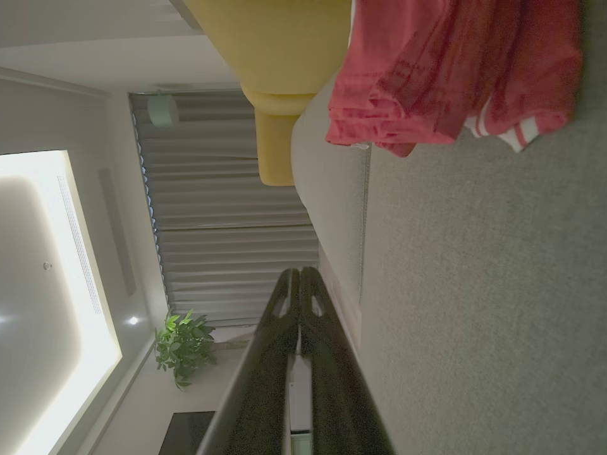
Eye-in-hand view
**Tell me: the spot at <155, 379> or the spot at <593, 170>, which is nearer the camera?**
The spot at <593, 170>.

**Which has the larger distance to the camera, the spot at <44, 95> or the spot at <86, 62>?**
The spot at <44, 95>.

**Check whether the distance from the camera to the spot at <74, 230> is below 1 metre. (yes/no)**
No.

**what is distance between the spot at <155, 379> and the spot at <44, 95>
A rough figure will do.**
About 2.8 metres.

